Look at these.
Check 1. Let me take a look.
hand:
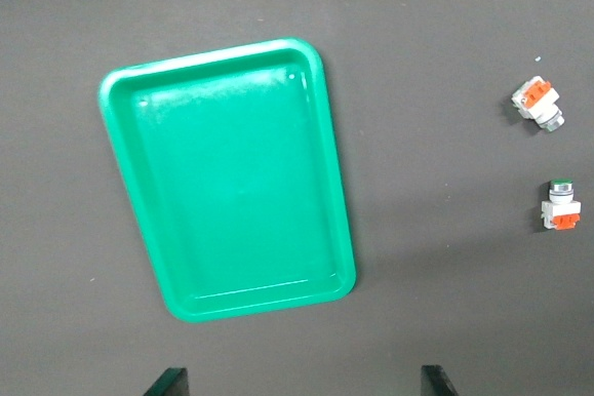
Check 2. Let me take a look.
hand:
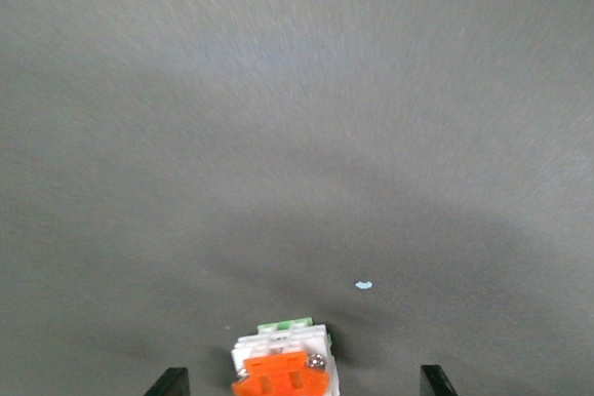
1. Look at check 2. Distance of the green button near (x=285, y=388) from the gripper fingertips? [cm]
2.0
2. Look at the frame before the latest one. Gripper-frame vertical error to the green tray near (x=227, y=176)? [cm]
up 11.6
